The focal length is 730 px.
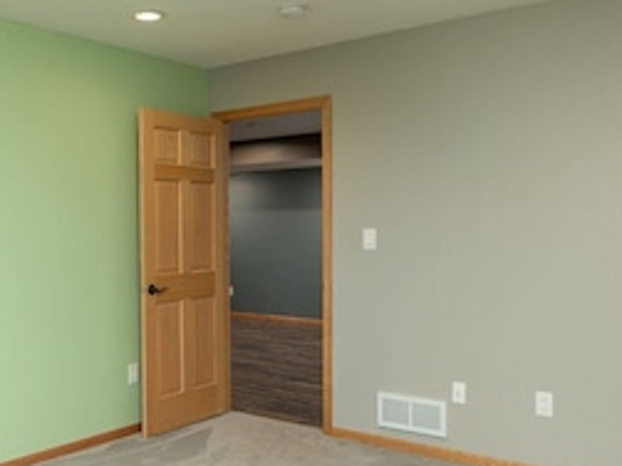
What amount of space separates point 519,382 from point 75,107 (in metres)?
2.86

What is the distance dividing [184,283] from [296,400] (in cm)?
144

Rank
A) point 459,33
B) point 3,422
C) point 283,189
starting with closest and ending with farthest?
point 3,422 < point 459,33 < point 283,189

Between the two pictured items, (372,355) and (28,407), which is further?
(372,355)

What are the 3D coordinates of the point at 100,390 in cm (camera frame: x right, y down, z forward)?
(-129, 97, 425)

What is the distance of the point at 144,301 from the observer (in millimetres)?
4380

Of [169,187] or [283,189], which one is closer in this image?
[169,187]

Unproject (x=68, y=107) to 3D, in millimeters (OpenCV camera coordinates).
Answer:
(-1416, -733, 4050)

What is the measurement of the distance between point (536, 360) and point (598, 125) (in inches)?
47.6

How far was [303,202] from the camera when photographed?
10005 mm

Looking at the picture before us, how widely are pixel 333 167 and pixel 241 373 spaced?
2.63 meters

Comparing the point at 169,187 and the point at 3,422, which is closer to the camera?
the point at 3,422

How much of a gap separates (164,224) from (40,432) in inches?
58.4

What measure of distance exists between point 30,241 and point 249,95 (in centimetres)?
188

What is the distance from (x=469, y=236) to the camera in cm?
428

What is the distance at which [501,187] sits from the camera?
13.8 feet

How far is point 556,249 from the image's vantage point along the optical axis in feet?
13.3

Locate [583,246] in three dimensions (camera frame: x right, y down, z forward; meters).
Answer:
(1.28, 0.08, 4.01)

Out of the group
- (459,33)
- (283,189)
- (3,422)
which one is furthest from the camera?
(283,189)

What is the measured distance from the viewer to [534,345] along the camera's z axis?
13.5 feet

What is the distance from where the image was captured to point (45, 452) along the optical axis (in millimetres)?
3841

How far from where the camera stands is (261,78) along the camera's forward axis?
4.92 meters

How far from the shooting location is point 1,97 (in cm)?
362
